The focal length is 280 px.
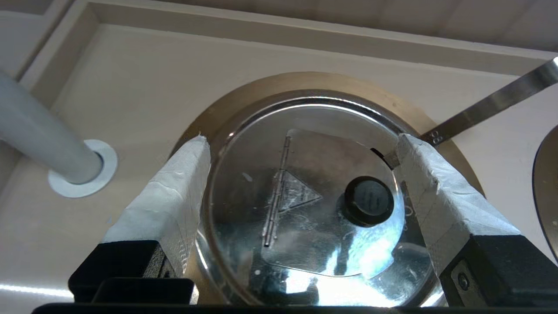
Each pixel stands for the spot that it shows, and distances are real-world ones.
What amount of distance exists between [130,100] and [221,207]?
0.168 metres

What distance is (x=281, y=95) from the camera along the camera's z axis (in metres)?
0.319

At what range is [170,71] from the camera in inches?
13.24

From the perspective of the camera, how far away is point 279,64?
0.355 metres

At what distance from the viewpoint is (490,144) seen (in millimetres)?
317

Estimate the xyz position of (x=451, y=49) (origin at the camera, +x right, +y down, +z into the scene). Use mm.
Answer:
(214, -138, 349)

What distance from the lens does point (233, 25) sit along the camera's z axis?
0.351 m

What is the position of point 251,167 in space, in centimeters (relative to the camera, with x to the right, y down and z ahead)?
(-2.8, 0.6, 27.8)

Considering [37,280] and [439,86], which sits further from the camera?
[439,86]

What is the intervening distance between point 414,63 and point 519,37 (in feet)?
0.426

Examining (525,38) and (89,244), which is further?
(525,38)

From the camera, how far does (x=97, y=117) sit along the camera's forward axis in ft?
0.987

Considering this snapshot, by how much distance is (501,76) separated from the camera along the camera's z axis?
365 mm

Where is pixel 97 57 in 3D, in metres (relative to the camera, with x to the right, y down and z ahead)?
(-0.222, -0.126, 0.341)

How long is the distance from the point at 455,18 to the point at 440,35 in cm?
2.6

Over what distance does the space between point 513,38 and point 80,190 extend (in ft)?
1.712

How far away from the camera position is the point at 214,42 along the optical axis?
0.363 meters

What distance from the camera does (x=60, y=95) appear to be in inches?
12.36

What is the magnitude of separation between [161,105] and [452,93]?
34.8 cm

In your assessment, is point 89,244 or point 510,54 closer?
point 89,244

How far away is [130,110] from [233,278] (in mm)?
213
